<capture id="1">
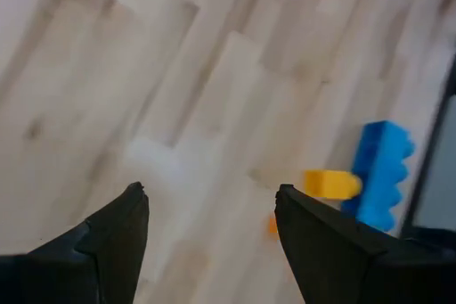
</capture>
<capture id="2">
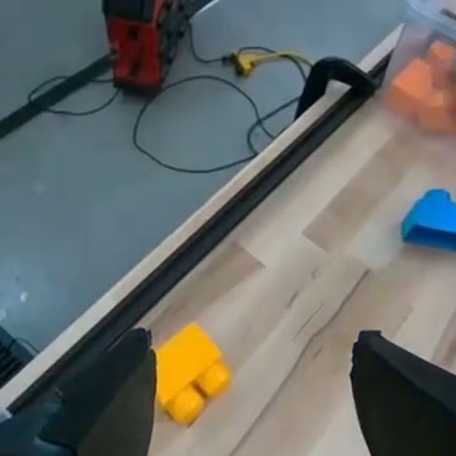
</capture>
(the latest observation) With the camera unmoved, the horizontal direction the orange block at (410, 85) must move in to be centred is left.
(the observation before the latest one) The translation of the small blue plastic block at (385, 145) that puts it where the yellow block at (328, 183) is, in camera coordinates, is 3 inches left, 2 inches down and 1 inch back.
